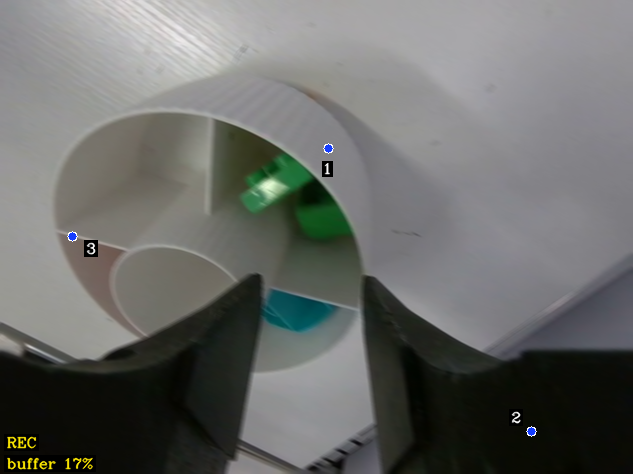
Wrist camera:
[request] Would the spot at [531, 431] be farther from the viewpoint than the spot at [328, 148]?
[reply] No
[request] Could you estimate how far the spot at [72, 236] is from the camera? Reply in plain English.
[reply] It's about 18.8cm away.
